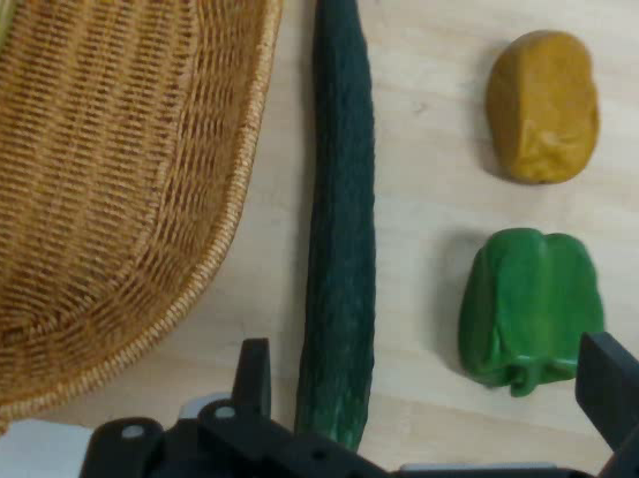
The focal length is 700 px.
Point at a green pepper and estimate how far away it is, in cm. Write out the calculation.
Location: (532, 298)
Edges: (520, 395), (546, 235)
Size in pixels = sqrt((546 - 520)^2 + (395 - 235)^2) = 162 px
Actual size ≈ 8.7 cm
Depth = focal length * actual size / size in pixels = 700 * 8.7 / 162 = 37.6 cm
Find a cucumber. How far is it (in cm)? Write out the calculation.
Location: (337, 359)
Edges: (312, 223), (373, 226)
Size in pixels = sqrt((373 - 312)^2 + (226 - 223)^2) = 61 px
Actual size ≈ 3.4 cm
Depth = focal length * actual size / size in pixels = 700 * 3.4 / 61 = 39.0 cm
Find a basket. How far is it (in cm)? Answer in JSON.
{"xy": [91, 204], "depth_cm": 38.6}
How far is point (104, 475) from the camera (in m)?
0.115
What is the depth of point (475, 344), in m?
0.372
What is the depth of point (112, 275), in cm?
37.8
